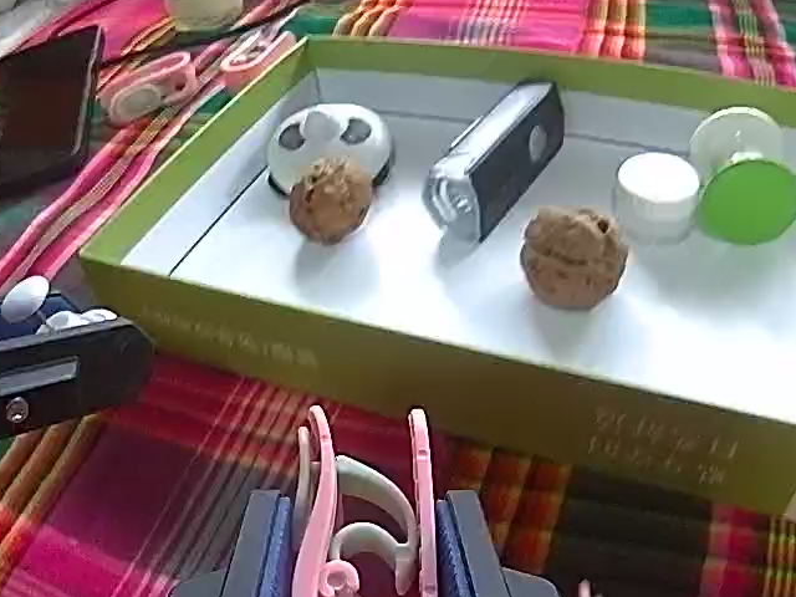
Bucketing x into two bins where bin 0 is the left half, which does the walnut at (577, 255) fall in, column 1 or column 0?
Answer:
column 1
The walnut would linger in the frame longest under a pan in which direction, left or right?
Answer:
right
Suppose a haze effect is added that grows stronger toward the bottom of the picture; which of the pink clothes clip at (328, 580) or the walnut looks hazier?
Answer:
the pink clothes clip
